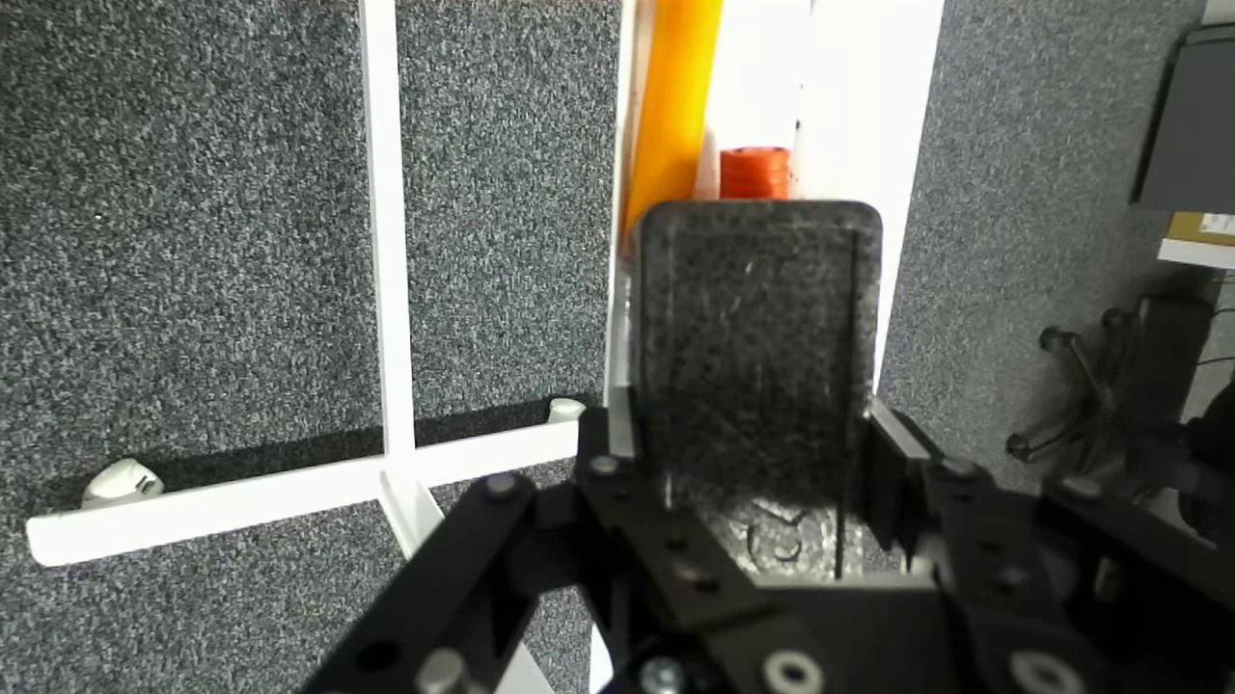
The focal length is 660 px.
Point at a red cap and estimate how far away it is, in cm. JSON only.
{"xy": [754, 174], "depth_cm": 17.1}
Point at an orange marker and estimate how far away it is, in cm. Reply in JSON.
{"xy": [675, 95], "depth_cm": 16.0}
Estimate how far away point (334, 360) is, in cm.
90.3
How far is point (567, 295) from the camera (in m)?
1.06
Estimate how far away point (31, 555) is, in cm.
78.5
